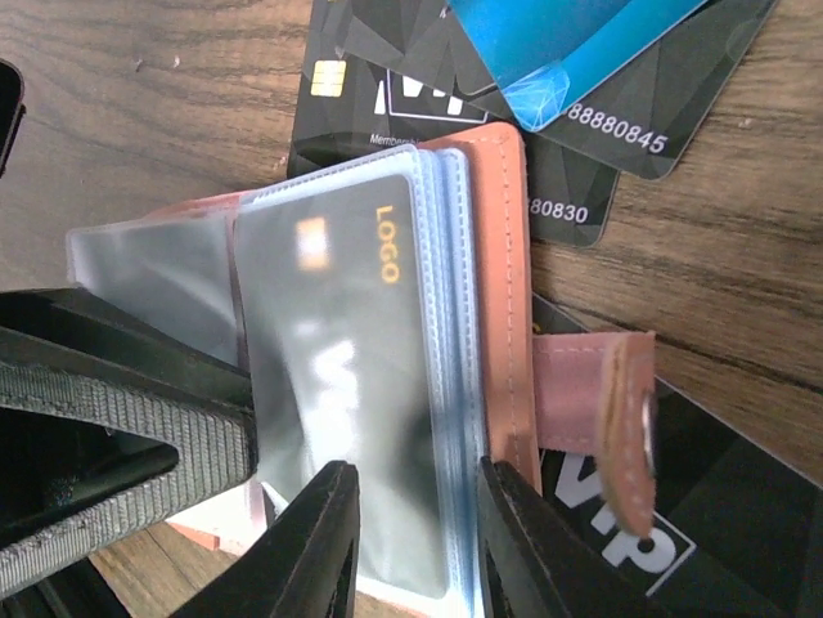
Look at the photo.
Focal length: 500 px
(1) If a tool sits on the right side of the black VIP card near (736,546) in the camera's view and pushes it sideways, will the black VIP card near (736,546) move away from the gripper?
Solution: no
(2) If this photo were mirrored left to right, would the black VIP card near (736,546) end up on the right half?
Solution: no
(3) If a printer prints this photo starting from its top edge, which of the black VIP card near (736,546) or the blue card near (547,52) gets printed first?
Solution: the blue card
